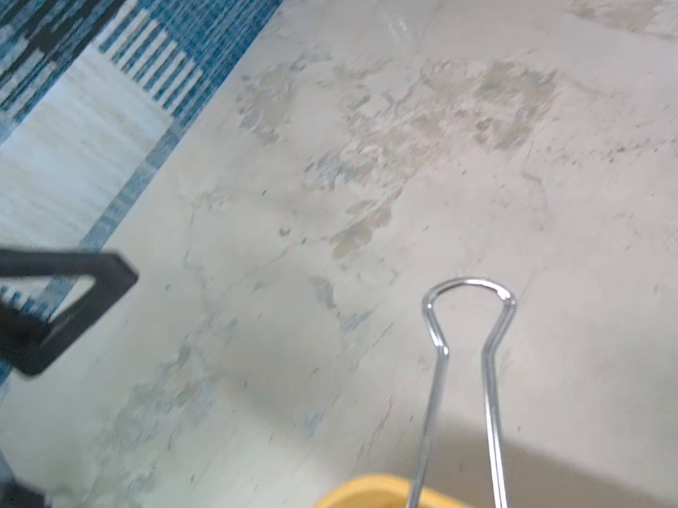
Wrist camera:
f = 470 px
Prompt: I want to know how far the spot at pixel (x=576, y=117) is from the camera.
A: 13 in
B: 8 in
Response: A

Prompt: Need depth of the spot at pixel (x=464, y=181) from the camera.
A: 8 in
B: 14 in
Response: B

Prompt: how much further back is the spot at pixel (x=250, y=502) compared to the spot at pixel (x=667, y=430)
A: 5 in
B: 11 in
Response: A

Prompt: Let me know how far beyond the spot at pixel (x=605, y=263) the spot at pixel (x=296, y=485) sits along the viewing direction.
A: 2 in
B: 6 in
C: 4 in
Response: A

Prompt: What's the range from the camera to the spot at pixel (x=654, y=504)?
A: 8 in
B: 12 in
C: 32 in
D: 20 in
Response: A

